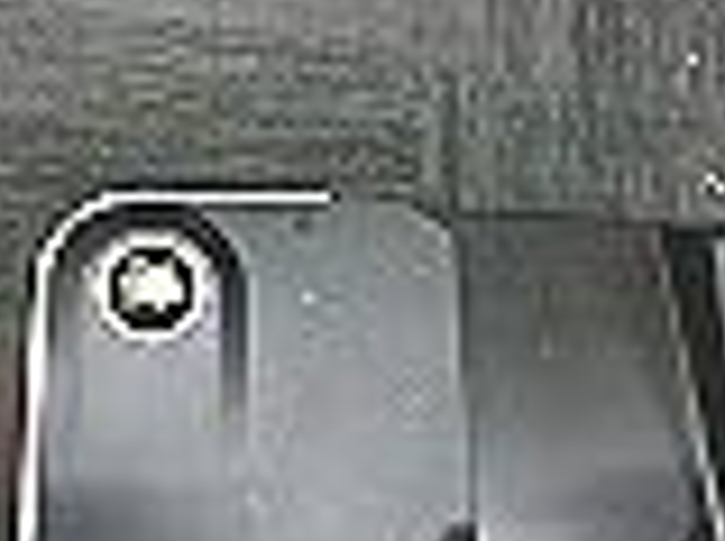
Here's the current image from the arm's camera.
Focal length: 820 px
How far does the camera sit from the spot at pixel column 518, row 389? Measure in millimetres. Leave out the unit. 517
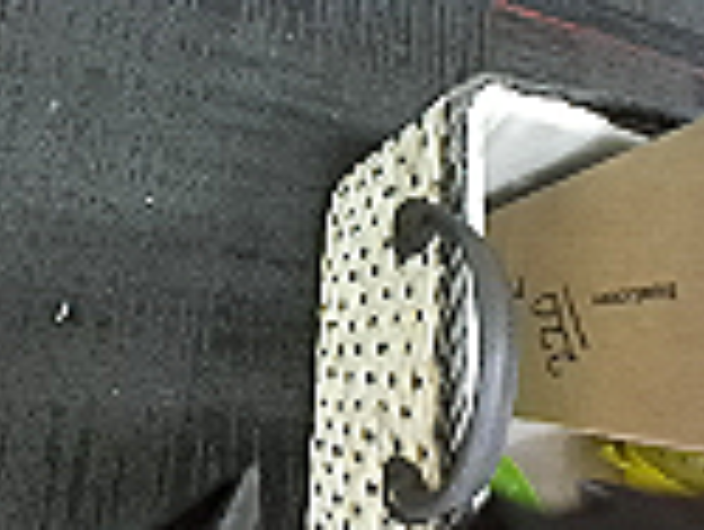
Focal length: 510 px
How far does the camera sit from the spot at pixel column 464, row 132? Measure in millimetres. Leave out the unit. 248
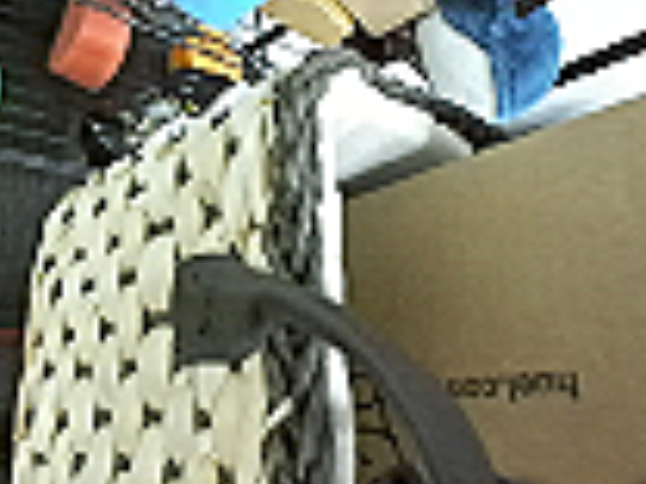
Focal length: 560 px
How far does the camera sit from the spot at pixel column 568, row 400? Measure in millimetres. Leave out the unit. 279
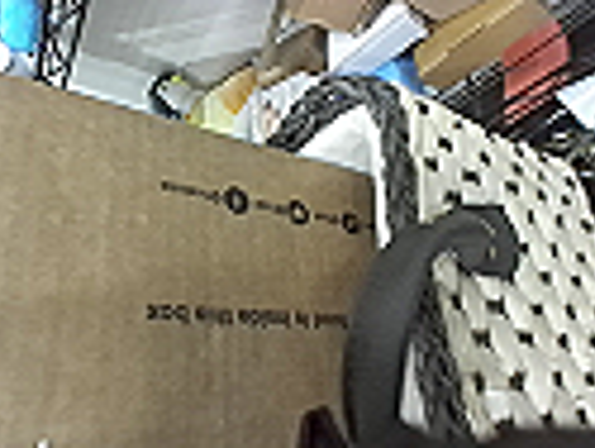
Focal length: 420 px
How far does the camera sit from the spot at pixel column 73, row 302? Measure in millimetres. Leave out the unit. 161
